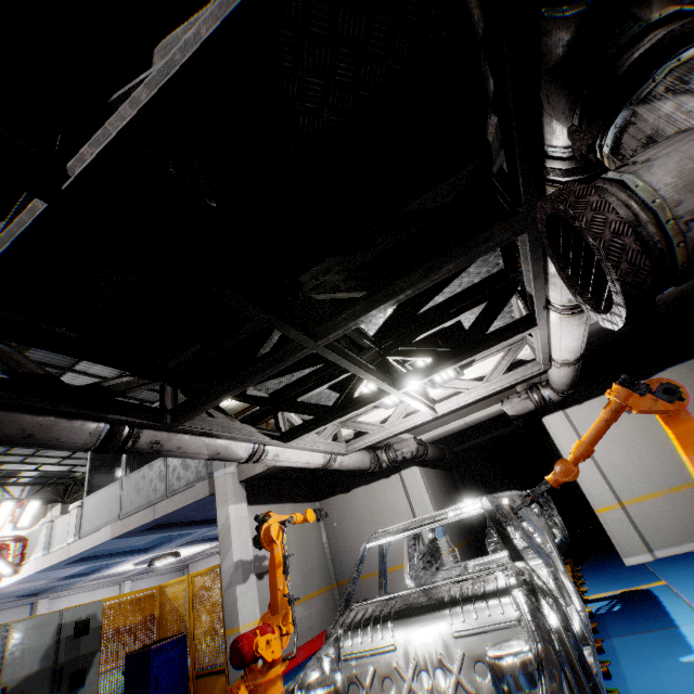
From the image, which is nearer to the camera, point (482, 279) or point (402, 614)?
point (402, 614)

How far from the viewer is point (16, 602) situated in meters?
15.8

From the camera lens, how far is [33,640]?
5.53 m

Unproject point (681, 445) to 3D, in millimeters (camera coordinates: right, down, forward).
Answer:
(3378, 991, 3504)

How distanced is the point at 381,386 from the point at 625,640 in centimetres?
416

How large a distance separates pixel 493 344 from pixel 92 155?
4161 mm

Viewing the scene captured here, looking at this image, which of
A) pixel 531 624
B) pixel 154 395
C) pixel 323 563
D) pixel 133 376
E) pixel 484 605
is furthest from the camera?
pixel 154 395

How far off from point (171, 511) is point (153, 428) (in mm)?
6669

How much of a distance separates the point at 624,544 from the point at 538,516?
447 centimetres

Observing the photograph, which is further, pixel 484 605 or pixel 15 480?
pixel 15 480

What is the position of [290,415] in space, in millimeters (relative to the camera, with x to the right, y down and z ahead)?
(-978, 1183, 5961)

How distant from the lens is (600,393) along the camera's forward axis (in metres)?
8.32

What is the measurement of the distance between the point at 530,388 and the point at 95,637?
9.57 metres

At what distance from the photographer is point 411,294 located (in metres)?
2.90

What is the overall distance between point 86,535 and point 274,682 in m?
9.55

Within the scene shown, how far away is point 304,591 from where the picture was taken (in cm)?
885

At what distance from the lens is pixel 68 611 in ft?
19.8

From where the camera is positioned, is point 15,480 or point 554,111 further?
point 15,480

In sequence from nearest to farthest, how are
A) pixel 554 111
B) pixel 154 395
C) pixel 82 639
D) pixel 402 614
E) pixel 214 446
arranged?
pixel 554 111, pixel 402 614, pixel 214 446, pixel 82 639, pixel 154 395

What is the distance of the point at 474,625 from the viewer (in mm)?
2340

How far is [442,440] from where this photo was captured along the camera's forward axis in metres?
11.5

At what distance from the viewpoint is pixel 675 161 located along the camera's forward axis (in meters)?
1.11

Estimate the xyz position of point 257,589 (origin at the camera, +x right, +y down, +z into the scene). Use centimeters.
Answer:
(-199, 539, 772)
